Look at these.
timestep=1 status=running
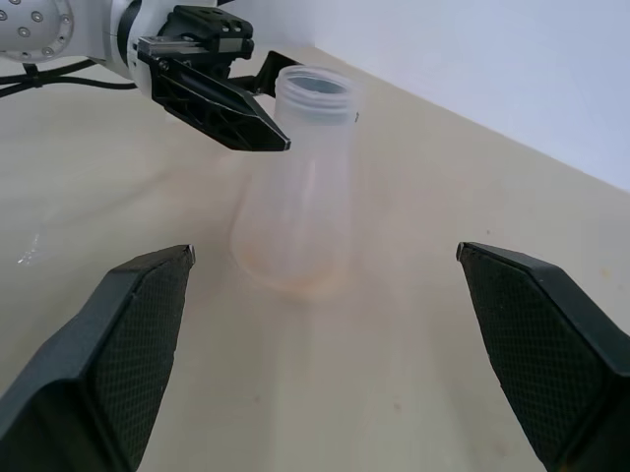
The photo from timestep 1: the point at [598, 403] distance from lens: 2.3 inches
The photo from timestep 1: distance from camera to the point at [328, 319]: 9.2 inches
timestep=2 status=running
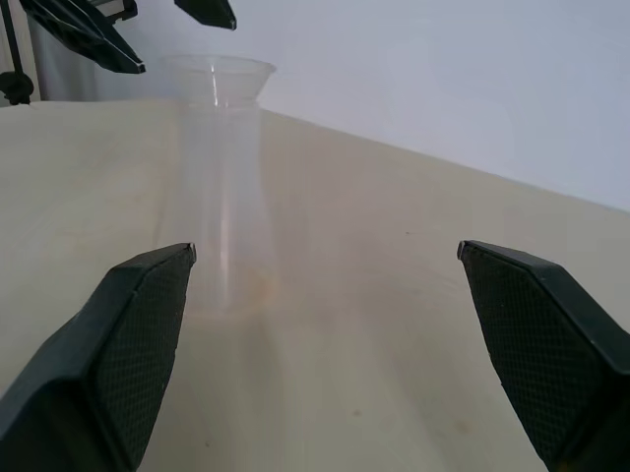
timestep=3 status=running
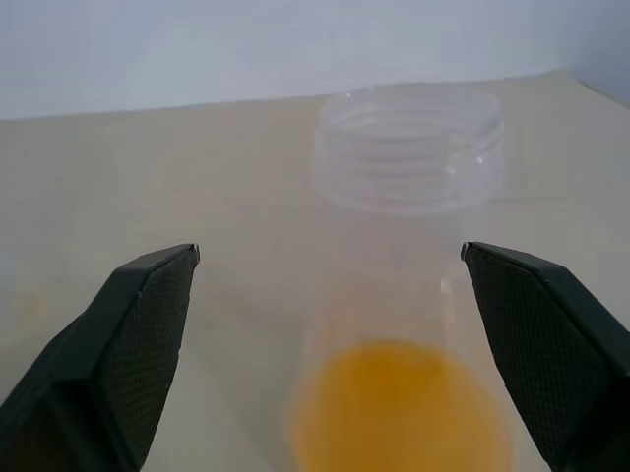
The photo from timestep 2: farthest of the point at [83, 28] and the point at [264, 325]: The point at [264, 325]
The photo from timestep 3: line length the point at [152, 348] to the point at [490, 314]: 2.8 inches
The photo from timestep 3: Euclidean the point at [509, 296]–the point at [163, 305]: 2.8 inches
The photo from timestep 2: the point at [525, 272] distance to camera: 2.9 inches
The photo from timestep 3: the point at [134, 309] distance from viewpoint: 2.5 inches
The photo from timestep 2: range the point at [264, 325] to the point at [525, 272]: 7.1 inches
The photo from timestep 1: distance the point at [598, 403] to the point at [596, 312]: 0.6 inches
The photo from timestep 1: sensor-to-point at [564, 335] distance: 2.5 inches
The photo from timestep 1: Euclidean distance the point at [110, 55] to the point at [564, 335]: 10.2 inches
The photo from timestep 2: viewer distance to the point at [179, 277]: 3.6 inches
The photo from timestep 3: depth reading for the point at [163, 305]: 3.0 inches
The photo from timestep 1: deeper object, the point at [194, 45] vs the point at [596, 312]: The point at [194, 45]
